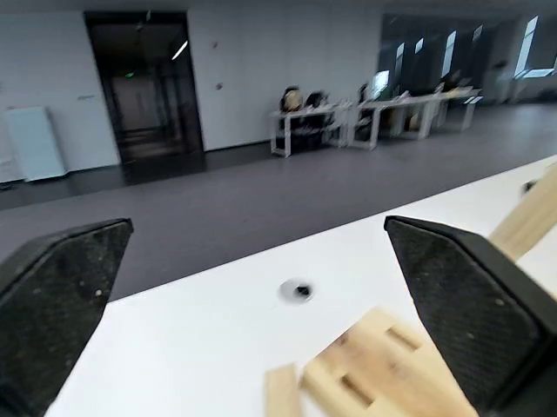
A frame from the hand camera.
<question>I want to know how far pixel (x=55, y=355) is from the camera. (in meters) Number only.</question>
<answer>0.064</answer>
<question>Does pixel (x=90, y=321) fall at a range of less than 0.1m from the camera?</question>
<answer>Yes</answer>
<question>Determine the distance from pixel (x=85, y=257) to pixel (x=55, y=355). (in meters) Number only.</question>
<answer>0.025</answer>
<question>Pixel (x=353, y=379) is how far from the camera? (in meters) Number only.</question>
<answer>0.264</answer>
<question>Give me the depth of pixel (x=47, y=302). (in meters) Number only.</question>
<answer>0.063</answer>
